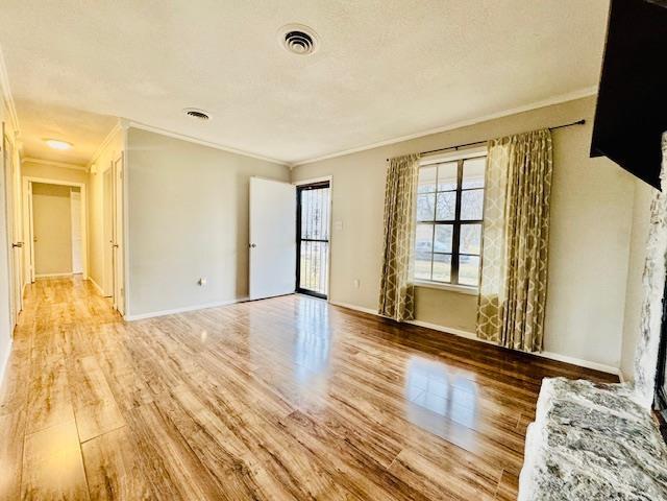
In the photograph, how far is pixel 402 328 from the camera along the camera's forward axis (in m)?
3.50

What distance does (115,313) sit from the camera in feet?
12.4

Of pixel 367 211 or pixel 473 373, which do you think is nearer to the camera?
pixel 473 373

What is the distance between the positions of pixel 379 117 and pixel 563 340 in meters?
2.87

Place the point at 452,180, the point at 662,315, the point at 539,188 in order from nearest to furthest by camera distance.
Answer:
the point at 662,315
the point at 539,188
the point at 452,180

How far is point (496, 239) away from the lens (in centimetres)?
290

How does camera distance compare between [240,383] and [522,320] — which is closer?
[240,383]

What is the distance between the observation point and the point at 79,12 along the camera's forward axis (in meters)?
1.67

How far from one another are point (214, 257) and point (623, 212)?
469 centimetres

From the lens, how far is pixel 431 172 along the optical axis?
3.54 metres

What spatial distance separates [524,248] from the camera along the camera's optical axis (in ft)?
8.80

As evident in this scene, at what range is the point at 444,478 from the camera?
1.34 meters

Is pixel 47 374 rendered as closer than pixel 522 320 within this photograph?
Yes

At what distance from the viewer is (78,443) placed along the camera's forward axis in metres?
1.52

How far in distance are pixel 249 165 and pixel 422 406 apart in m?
4.22

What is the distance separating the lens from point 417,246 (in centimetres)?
368

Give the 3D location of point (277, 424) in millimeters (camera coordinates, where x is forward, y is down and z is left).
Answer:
(1700, 1050, 337)

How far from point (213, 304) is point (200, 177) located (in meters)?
1.89

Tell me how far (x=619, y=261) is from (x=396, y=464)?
2490 mm

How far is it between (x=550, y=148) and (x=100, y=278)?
6.88m

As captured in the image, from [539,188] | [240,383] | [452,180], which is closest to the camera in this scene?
[240,383]

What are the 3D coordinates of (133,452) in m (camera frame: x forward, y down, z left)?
(1.46, 1.04, 1.03)

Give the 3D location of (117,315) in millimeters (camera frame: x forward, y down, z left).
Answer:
(3701, 858, 2848)
